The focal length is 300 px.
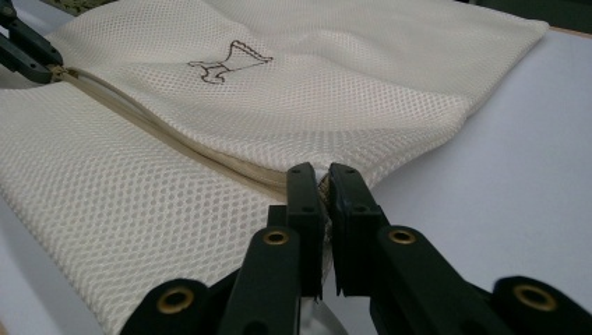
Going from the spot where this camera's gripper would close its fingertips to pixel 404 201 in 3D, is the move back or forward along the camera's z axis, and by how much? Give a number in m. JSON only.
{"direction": "forward", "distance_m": 0.084}

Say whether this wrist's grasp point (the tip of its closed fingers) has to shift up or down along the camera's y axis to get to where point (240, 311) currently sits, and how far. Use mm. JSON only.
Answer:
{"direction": "down", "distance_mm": 18}

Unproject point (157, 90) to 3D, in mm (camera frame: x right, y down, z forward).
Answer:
(-115, -64, 251)

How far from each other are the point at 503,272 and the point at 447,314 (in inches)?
5.93

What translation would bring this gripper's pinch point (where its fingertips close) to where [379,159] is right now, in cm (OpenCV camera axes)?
(3.5, -1.0, 4.8)

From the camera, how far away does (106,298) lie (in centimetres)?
10.3

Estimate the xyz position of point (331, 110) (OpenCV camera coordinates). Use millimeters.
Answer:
(29, -46, 249)

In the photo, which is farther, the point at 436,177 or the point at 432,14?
the point at 432,14

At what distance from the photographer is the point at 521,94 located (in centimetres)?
28.2

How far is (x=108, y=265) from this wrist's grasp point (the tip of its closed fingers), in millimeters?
88

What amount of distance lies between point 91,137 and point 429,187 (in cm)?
22.0

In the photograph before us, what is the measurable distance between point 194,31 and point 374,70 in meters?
0.191

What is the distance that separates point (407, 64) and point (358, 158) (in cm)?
20.5

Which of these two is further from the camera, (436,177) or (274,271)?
(436,177)

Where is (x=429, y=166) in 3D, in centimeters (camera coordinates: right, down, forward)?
(9.6, 0.0, 21.8)

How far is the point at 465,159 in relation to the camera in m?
0.224

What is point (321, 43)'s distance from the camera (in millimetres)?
323

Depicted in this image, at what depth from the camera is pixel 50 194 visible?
0.518 feet

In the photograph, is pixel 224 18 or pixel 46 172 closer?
pixel 46 172

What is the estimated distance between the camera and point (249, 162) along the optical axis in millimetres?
162

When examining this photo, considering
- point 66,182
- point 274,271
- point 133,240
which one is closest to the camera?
point 274,271

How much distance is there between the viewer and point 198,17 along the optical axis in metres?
0.323

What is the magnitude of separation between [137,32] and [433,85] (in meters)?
0.301

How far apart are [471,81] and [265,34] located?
0.702 feet

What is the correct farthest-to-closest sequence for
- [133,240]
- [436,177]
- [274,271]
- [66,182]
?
[436,177] → [66,182] → [133,240] → [274,271]

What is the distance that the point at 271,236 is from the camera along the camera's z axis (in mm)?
73

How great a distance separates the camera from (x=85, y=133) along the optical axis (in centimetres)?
19.1
